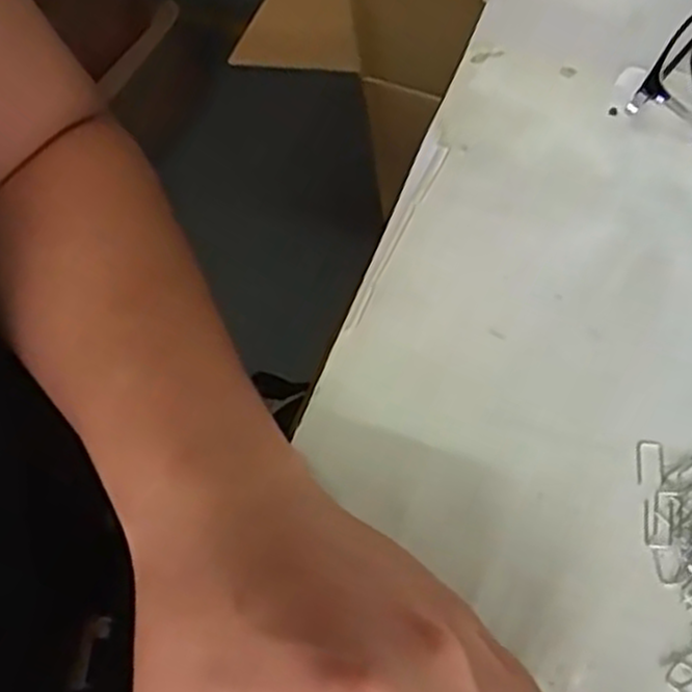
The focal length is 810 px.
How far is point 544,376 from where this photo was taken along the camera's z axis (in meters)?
0.279

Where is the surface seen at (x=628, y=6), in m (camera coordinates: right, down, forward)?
(0.127, -0.152, 0.356)

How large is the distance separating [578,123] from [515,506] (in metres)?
0.168

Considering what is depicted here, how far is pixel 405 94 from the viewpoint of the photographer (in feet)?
2.435

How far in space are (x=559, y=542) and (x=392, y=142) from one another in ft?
2.015

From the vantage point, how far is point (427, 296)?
11.93 inches

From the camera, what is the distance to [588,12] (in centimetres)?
35.8

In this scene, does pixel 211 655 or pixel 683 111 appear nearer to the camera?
pixel 211 655

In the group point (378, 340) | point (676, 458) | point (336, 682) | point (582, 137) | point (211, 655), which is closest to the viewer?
point (336, 682)

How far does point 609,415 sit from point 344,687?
14.1cm

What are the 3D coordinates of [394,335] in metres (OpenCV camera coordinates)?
(0.018, -0.004, 0.297)

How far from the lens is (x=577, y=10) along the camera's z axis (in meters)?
0.359

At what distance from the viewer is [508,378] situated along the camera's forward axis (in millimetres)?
282

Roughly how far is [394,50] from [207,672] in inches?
24.45

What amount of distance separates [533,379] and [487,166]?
95mm

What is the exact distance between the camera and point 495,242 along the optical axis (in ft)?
1.012

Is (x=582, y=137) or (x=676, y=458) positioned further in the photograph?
(x=582, y=137)

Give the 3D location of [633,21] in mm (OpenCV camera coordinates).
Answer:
(127, -144, 350)

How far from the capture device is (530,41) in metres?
0.351

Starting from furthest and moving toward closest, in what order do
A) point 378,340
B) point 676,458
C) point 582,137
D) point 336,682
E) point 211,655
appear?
point 582,137 → point 378,340 → point 676,458 → point 211,655 → point 336,682

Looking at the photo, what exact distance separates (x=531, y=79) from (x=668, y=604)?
221mm

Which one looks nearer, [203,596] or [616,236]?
[203,596]

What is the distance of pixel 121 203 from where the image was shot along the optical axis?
321mm
